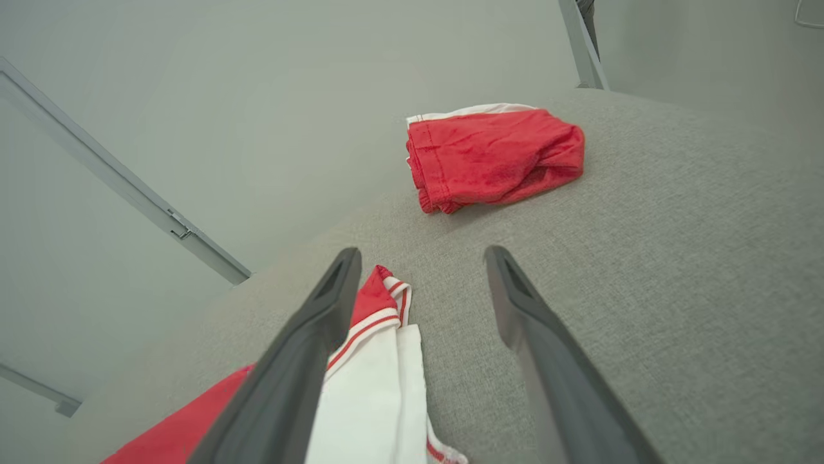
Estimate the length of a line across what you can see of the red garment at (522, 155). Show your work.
Physical span ≈ 14.2 cm
Edges: (411, 170), (583, 148)
Span in pixels = √((583 − 411)² + (170 − 148)²) = 173 px
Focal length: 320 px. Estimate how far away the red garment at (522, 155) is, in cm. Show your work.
Distance = focal length × physical span / span in pixels = 320 × 14.2 / 173 = 26.3 cm
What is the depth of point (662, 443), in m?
0.131
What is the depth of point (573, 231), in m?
0.224
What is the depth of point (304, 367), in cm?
6.8
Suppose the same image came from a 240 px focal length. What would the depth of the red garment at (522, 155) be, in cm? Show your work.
Distance = focal length × physical span / span in pixels = 240 × 14.2 / 173 = 19.7 cm
